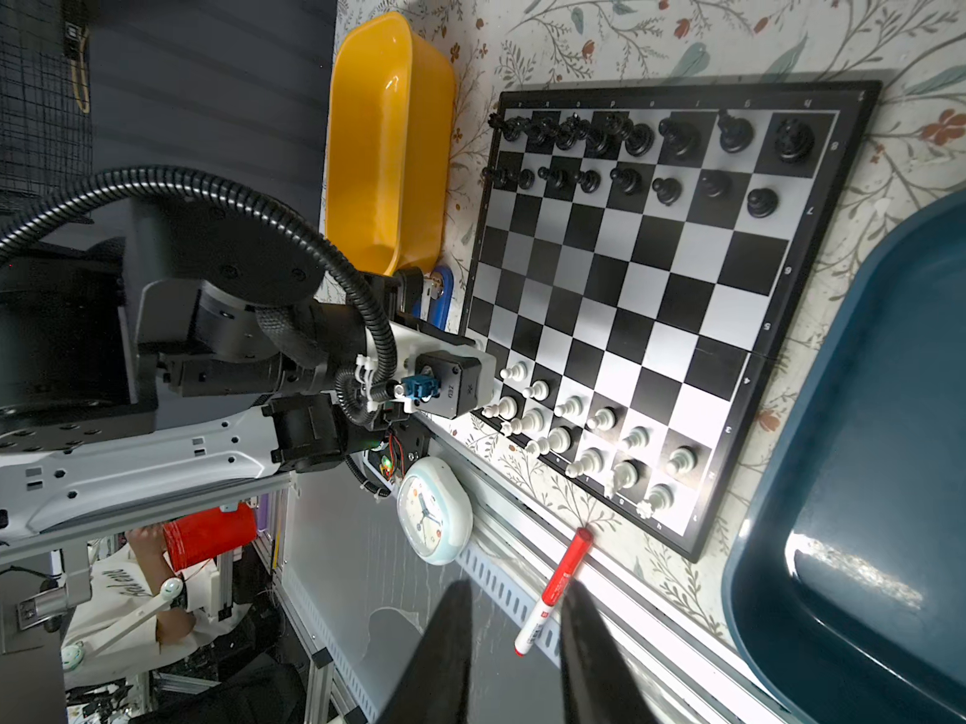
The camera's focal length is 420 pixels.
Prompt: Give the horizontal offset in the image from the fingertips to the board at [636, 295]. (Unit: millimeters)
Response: Close to 90mm right.

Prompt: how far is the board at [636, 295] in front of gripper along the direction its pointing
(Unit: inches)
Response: 9.2in in the pointing direction.

